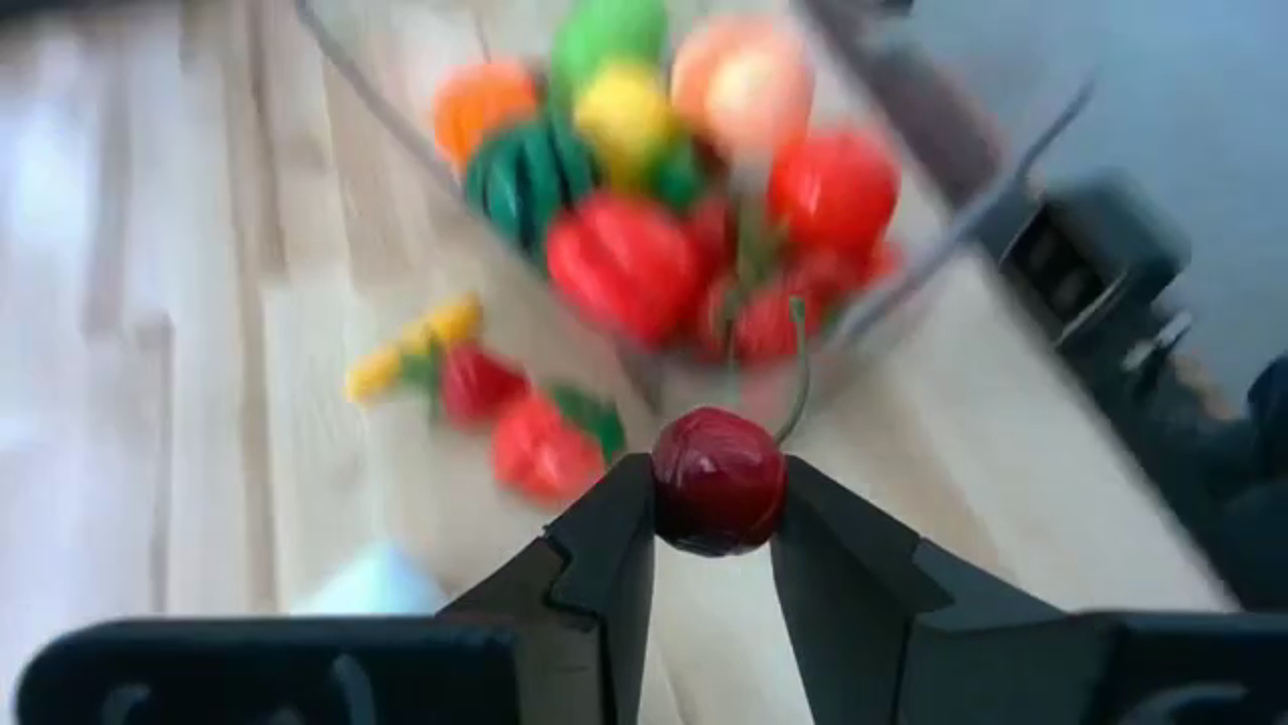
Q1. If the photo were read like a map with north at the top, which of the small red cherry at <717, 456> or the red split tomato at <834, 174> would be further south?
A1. The small red cherry.

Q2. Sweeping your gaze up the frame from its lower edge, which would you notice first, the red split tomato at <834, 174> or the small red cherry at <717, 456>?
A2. The small red cherry.

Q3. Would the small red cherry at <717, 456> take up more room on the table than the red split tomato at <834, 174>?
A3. No.

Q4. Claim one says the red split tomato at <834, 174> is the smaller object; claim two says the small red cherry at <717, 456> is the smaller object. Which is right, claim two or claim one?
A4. Claim two.

